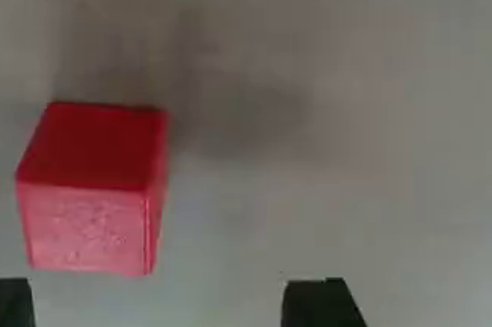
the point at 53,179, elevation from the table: 48 mm
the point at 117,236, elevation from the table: 51 mm
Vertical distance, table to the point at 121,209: 50 mm
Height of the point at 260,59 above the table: 0 mm
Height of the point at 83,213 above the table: 50 mm
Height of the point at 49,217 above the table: 50 mm
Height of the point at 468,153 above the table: 0 mm
